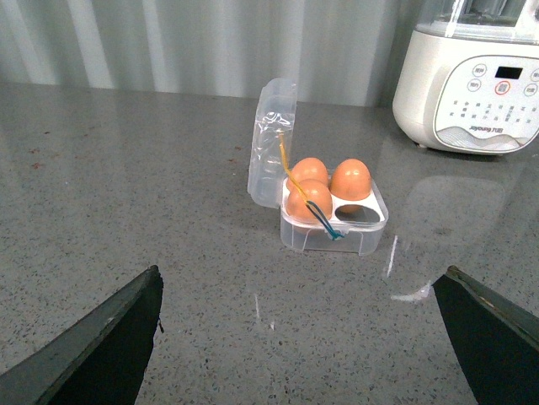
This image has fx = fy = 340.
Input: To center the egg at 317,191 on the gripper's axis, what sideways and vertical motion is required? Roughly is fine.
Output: Right: 0.03 meters / down: 0.07 meters.
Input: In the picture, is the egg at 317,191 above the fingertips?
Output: Yes.
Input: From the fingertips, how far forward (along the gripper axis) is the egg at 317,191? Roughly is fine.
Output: 0.19 meters.
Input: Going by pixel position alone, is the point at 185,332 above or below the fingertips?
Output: Below.
